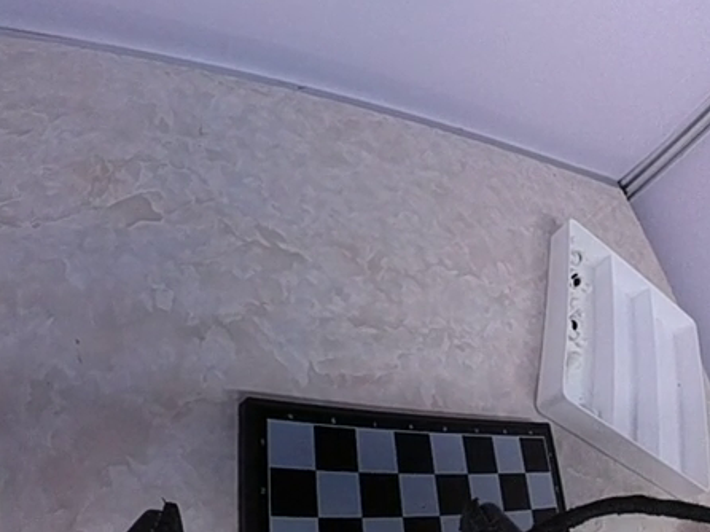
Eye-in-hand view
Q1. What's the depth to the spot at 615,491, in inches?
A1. Roughly 19.5 inches.

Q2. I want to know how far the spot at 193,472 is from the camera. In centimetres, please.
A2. Roughly 32.5 centimetres.

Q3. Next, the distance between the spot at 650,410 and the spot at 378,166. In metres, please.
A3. Roughly 0.412 metres.

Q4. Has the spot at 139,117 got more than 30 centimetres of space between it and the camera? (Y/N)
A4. Y.

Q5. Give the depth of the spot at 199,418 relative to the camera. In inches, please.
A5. Roughly 13.6 inches.

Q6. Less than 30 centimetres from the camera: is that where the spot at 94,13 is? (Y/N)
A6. N.

